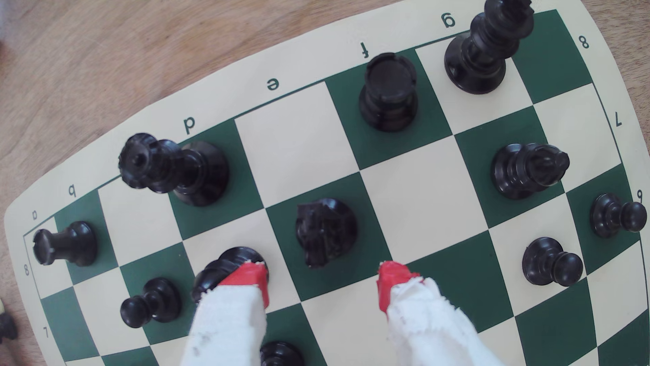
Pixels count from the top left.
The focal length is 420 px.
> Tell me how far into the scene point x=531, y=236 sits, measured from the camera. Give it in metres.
0.146
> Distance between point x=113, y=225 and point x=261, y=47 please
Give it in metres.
0.100
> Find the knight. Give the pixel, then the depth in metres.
x=325, y=230, 0.118 m
